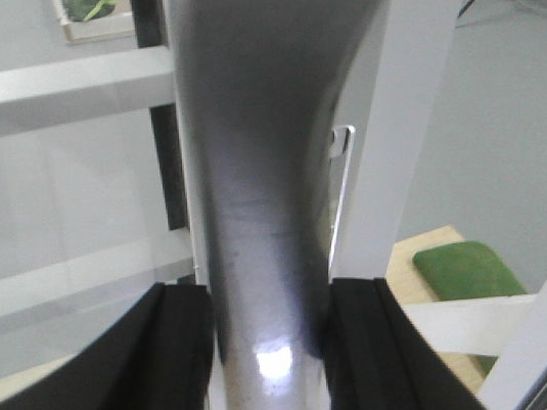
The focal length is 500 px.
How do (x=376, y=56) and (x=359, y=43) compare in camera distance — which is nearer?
(x=359, y=43)

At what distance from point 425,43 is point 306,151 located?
0.161m

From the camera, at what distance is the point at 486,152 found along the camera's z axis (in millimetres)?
1733

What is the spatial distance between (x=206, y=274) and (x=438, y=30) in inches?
6.49

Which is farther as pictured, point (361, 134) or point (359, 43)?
point (361, 134)

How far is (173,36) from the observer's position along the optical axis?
71mm

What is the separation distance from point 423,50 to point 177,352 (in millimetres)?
181

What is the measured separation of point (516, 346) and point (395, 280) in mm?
511

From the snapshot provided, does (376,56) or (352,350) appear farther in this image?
(376,56)

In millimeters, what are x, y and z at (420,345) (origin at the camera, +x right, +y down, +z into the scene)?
(26, 25, 93)

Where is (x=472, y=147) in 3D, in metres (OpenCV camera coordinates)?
(0.686, -0.198, 1.753)

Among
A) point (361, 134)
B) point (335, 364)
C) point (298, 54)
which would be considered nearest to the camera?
point (298, 54)

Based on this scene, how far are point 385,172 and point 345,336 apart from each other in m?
0.185

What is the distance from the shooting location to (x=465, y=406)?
77 mm

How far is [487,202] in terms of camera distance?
153.8 cm

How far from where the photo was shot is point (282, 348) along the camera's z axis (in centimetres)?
10.8

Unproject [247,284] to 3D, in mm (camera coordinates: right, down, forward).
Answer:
(-5, 15, 99)

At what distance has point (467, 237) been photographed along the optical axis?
143.5 centimetres

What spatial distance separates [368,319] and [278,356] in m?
0.024

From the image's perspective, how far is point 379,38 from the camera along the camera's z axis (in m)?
0.213

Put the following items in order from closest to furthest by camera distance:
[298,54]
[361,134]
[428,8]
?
[298,54], [428,8], [361,134]

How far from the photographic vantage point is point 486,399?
667mm

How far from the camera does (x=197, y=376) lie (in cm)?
9.3
